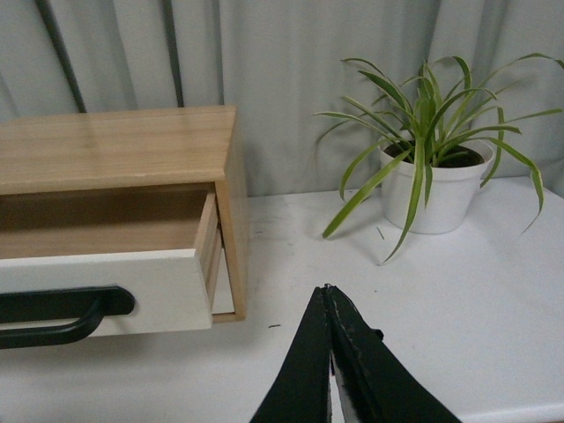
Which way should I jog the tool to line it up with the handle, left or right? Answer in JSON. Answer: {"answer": "left"}
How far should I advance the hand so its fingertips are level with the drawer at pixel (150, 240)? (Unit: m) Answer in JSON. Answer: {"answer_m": 0.238}
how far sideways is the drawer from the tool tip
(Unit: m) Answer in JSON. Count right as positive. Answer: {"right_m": -0.152}
